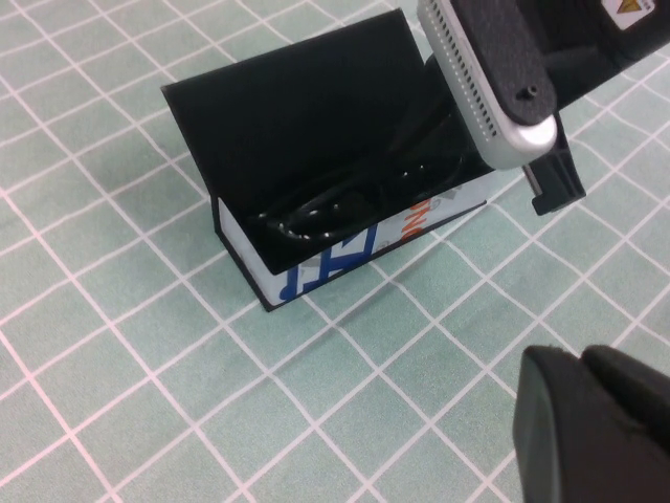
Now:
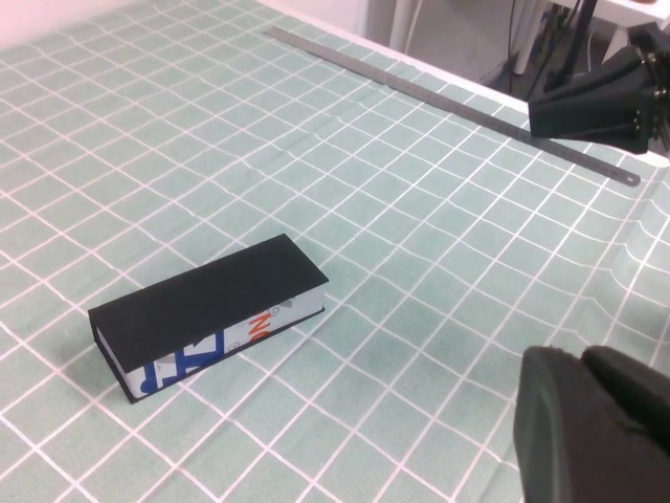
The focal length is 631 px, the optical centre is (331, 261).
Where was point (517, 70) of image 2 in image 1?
out of view
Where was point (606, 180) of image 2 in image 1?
out of view
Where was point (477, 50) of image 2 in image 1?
out of view
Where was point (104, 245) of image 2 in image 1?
hidden
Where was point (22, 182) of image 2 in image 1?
out of view
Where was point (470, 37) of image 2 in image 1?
out of view
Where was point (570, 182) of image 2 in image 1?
out of view
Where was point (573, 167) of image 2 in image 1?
out of view
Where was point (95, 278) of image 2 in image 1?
hidden
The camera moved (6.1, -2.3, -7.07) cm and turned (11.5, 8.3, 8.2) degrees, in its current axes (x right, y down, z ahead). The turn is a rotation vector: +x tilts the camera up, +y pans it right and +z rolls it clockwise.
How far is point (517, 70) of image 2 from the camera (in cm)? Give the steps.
In image 1: out of view, so can't triangulate
Estimated depth ≈ 250.2 cm
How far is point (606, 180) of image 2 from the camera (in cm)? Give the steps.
In image 1: out of view, so can't triangulate
Estimated depth ≈ 70.2 cm
